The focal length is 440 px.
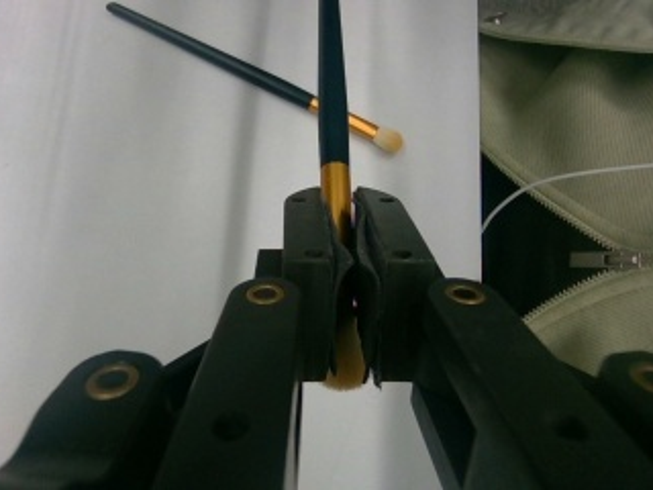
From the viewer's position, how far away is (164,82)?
8.26 inches

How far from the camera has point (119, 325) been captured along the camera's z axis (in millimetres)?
189

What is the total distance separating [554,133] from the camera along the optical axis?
0.872ft

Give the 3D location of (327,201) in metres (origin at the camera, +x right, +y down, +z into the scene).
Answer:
(0.000, -0.010, 0.098)

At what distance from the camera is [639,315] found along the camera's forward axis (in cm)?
21.9

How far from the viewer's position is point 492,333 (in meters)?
0.063

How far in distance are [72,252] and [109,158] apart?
0.046 m

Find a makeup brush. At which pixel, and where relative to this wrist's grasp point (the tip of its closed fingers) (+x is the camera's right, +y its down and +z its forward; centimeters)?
(331,92), offset (0.1, -3.5, 0.6)

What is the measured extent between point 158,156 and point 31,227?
0.063m

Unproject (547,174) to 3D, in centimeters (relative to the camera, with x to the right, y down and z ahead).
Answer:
(12.7, -4.1, 25.9)

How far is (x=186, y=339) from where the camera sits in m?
0.192

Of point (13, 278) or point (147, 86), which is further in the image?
point (147, 86)

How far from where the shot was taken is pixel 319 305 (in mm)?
77

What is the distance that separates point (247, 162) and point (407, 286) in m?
0.150

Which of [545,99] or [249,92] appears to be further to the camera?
[545,99]

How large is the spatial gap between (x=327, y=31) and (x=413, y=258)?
83 millimetres

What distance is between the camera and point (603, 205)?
0.240 m

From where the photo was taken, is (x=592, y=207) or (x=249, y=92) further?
(x=592, y=207)
